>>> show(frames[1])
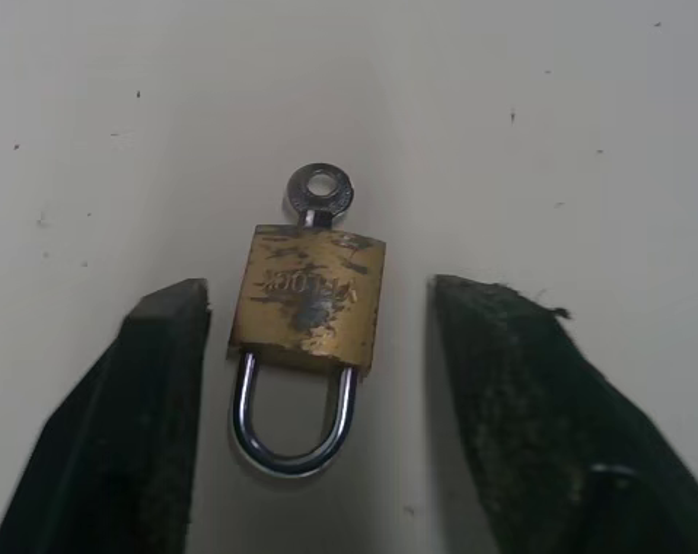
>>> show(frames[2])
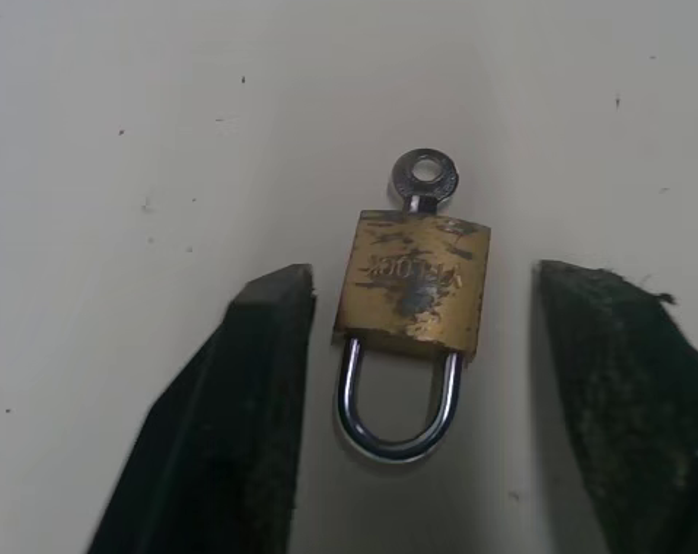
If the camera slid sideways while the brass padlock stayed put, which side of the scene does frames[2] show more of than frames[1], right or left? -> left
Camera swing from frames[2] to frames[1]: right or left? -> right
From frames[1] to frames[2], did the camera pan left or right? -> left
